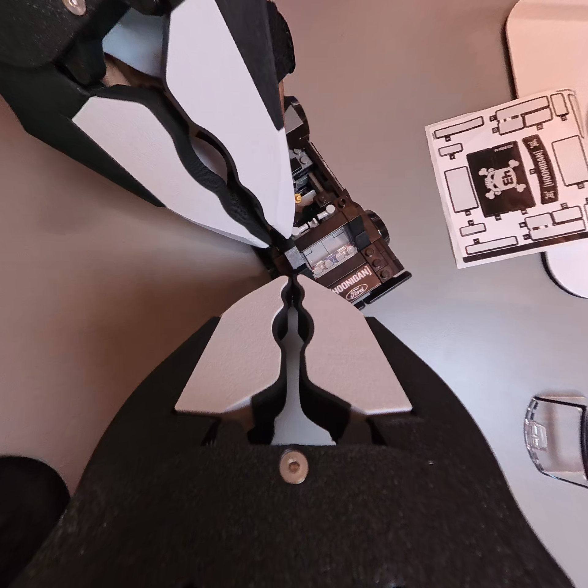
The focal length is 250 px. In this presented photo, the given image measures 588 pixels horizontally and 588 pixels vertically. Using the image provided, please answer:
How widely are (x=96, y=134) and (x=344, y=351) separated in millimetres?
120

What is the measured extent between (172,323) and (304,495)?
0.535 feet

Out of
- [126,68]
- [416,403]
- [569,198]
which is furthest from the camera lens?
[569,198]

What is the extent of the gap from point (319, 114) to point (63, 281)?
0.759 feet

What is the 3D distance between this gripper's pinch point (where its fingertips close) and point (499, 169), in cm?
16.6

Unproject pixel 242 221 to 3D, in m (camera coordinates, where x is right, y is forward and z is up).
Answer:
(-0.026, 0.125, 0.037)

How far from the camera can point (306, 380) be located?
0.072 m

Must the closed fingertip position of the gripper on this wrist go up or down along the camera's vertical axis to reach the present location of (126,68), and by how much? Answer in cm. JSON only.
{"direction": "up", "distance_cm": 8.3}

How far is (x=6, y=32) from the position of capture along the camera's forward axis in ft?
0.230

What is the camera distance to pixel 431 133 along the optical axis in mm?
181

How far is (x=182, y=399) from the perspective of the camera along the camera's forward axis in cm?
6.6

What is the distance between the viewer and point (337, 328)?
0.298ft

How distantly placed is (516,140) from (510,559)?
0.233 m

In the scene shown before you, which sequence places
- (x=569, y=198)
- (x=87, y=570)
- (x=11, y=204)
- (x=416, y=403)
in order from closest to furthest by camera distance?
(x=87, y=570), (x=416, y=403), (x=569, y=198), (x=11, y=204)

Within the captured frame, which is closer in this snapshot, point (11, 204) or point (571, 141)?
point (571, 141)

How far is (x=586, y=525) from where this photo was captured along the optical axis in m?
0.157

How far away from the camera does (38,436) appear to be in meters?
0.178

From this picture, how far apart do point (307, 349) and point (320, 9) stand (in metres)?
0.266

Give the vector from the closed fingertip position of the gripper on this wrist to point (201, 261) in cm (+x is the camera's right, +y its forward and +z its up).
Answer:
(-6.9, 3.8, 1.6)

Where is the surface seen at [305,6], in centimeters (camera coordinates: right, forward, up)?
(0.9, 19.3, 22.6)

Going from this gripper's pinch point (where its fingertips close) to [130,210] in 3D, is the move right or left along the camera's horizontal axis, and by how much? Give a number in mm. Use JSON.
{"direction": "left", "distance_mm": 124}

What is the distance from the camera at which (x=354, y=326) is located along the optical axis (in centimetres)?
9.1

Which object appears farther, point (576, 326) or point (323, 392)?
point (576, 326)

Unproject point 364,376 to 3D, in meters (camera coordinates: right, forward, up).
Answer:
(0.021, 0.073, -0.024)

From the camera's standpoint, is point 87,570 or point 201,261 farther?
point 201,261

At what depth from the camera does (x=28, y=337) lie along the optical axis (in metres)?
0.184

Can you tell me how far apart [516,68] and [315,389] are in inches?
10.54
